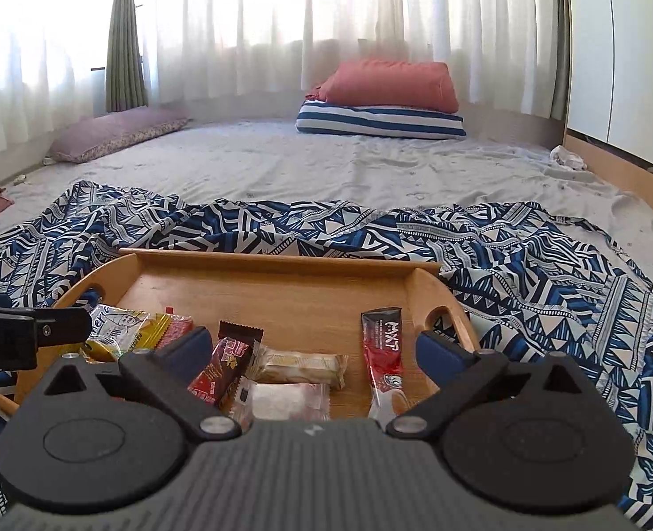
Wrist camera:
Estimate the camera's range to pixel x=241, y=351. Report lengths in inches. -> approx. 9.2 in
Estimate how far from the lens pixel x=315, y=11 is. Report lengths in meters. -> approx. 1.178 m
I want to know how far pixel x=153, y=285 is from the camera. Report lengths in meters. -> approx. 0.317 m
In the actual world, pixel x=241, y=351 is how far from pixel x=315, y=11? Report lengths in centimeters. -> approx. 154.0 cm
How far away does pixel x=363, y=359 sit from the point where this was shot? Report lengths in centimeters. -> approx. 24.6 cm
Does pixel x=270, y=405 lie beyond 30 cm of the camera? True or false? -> false
